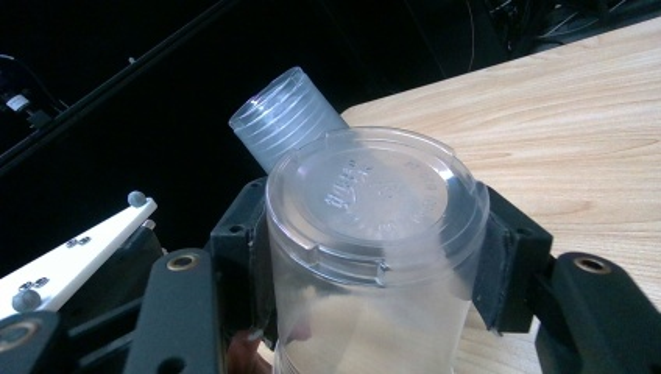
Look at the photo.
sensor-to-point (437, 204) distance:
81 mm.
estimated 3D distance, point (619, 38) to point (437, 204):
403 mm.
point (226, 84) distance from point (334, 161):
1124 mm.
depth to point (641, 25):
335 mm.
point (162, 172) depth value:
1012 mm.
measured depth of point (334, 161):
95 mm.
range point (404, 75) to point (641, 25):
1253 mm.
